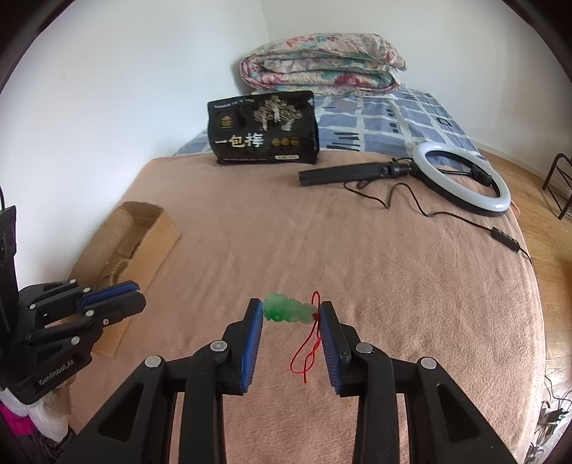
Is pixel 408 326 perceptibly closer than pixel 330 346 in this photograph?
No

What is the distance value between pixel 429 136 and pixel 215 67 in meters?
0.895

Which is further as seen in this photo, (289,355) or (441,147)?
(441,147)

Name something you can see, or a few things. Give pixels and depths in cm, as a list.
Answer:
- green jade pendant [289, 309]: 13.1 cm

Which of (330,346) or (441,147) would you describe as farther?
(441,147)

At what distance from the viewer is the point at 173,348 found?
23.0 cm

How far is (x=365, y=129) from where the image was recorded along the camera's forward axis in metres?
0.544

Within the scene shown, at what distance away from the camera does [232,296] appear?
268 mm

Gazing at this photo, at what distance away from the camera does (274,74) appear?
30.71 inches

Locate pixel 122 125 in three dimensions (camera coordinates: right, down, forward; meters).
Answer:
(-0.483, -0.359, 0.430)

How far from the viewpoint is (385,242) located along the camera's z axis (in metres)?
0.283

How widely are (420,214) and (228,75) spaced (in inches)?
40.49

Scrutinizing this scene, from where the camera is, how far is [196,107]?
2.245 ft

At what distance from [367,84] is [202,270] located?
97.6cm

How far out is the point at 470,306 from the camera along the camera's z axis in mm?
199

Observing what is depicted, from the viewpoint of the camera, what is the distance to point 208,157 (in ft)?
1.682

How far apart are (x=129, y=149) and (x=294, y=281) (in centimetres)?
63.0

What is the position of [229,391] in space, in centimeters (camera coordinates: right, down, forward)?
(-2.1, 5.1, 6.4)
